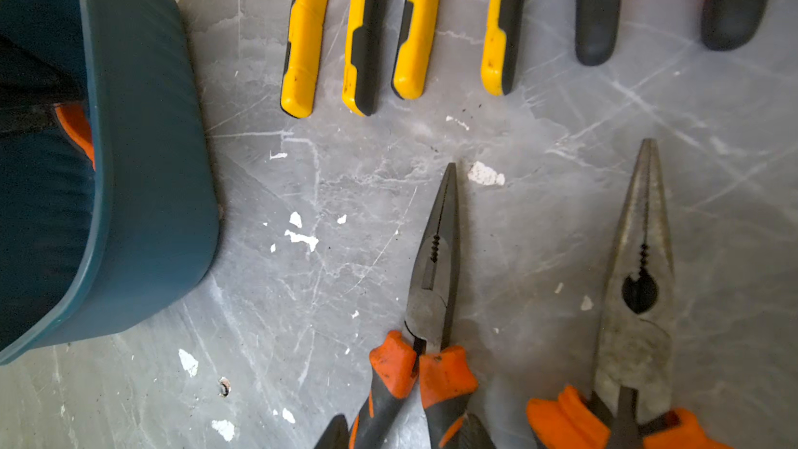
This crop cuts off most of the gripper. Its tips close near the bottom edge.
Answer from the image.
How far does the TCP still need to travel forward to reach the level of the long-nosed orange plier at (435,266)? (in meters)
0.048 meters.
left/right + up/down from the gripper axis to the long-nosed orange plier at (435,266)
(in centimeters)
Right 1.4 centimeters, up 2.5 centimeters.
